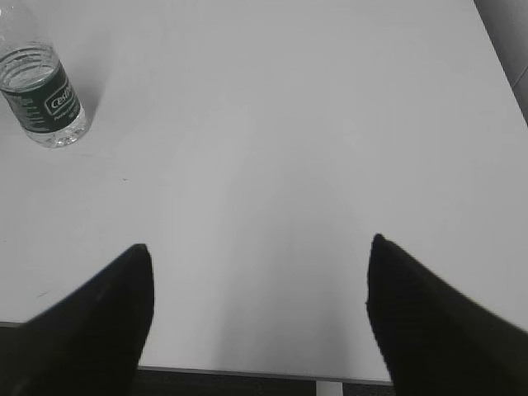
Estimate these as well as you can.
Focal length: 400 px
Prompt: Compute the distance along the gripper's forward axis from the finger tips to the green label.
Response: 26.3 centimeters

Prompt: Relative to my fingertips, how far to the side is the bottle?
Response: 18.6 centimeters left

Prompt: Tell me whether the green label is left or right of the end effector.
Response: left

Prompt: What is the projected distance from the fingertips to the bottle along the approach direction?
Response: 25.4 centimeters

